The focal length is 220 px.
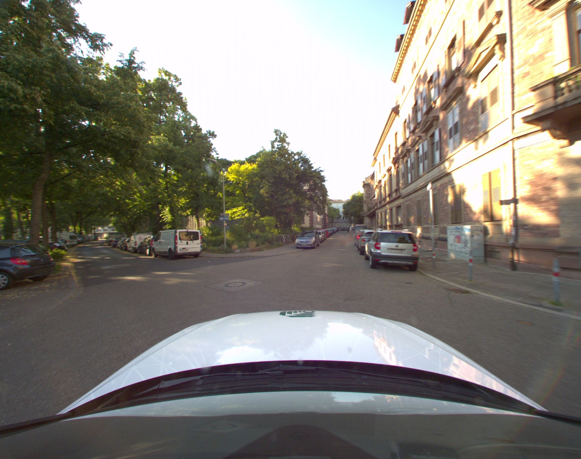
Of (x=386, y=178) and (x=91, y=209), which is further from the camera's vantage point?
(x=91, y=209)

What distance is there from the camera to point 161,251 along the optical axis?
14.9 meters

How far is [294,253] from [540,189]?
40.2ft

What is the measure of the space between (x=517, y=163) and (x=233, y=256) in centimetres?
1472

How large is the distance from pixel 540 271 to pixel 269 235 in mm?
16932

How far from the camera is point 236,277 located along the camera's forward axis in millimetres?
7680

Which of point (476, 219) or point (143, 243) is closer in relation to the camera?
point (476, 219)

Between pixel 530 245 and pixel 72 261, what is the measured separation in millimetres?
25119

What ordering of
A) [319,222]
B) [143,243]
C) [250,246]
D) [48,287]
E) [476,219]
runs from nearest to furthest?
[48,287], [476,219], [250,246], [143,243], [319,222]

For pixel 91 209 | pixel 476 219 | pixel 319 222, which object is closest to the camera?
pixel 476 219

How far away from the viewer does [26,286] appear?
7492mm

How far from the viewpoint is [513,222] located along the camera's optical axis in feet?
25.1

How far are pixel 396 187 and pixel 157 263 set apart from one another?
23105 millimetres

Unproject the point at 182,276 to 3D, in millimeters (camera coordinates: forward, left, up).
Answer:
(8111, 4175, -1783)

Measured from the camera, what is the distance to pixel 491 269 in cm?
798

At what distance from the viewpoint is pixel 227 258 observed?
14.3m

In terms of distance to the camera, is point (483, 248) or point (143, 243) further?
point (143, 243)

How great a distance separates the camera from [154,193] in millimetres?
22256

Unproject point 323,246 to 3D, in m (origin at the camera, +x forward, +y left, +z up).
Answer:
(21.12, -2.80, -1.79)

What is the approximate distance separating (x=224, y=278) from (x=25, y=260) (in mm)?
6659

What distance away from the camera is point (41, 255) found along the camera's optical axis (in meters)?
8.01

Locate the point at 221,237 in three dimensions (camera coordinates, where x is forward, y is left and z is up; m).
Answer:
(19.27, 6.51, -0.85)

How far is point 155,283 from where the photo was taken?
723cm
